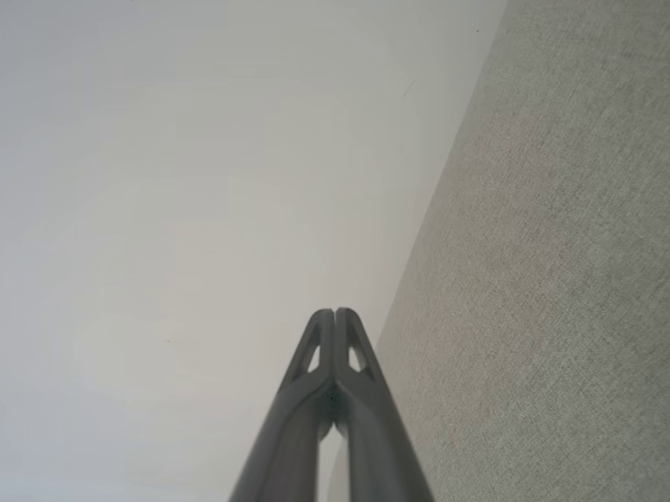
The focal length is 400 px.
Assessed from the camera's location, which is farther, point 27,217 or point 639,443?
point 27,217

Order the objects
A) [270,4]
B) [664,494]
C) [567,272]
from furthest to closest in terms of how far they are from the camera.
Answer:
[270,4]
[567,272]
[664,494]

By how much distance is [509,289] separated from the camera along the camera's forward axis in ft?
0.749

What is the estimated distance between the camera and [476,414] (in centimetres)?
24.1

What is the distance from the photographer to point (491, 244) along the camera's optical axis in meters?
0.256

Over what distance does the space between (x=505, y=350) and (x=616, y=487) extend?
8.4 centimetres

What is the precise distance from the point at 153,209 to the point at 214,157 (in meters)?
0.108

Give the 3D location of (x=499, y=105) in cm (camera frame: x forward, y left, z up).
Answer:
(28.5, -11.8, 10.4)

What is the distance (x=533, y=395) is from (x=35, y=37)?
0.570 m

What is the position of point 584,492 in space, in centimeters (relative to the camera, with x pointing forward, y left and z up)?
(16.1, -10.3, -10.0)

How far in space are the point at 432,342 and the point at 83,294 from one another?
1.652 ft

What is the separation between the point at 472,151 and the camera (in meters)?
0.312

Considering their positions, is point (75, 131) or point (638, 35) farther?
point (75, 131)

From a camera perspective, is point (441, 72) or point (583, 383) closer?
point (583, 383)

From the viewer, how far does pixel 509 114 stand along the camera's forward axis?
0.876 ft

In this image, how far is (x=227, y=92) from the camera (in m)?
0.473

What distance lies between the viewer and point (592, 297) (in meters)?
0.171

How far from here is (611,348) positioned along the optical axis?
0.158 meters

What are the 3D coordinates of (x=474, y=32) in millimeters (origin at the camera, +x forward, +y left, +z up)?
(471, -166, 260)

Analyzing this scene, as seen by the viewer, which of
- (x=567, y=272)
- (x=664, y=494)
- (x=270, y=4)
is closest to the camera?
(x=664, y=494)

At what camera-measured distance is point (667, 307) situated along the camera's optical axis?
0.138 metres

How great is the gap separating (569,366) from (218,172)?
1.456 feet

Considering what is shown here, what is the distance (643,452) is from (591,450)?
0.023 metres
